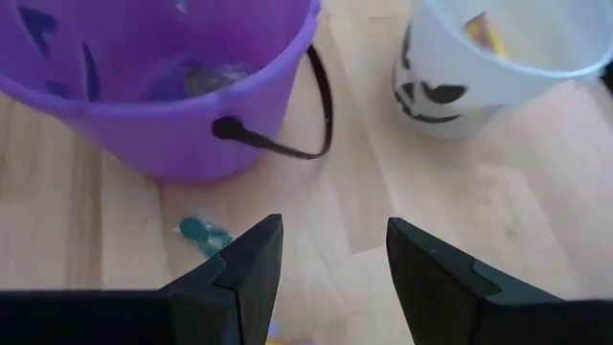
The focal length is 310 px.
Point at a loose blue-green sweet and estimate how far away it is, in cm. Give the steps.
Pixel: (199, 233)
Opposite edges: (194, 244), (213, 223)
Size in pixels = sqrt((213 - 194)^2 + (244 - 223)^2) = 28 px
Real size: about 2.1 cm
Distance from the camera = focal length * real size / size in pixels = 310 * 2.1 / 28 = 23.2 cm
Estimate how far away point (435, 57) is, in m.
0.226
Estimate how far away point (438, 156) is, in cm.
29.7
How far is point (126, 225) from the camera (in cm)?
24.1
